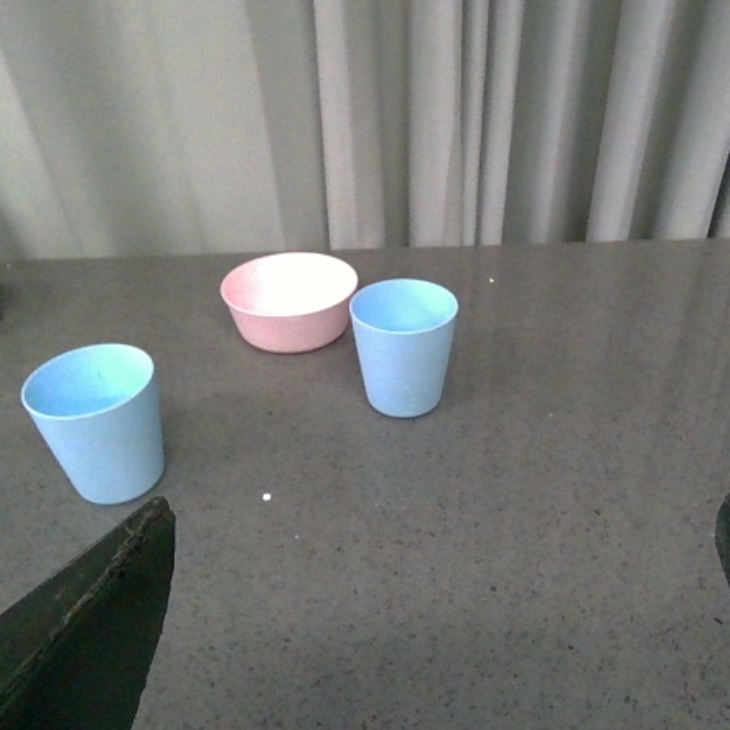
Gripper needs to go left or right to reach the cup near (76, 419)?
left

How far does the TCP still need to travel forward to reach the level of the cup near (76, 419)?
about 23 cm

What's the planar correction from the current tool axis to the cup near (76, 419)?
19 cm to the left and 14 cm down

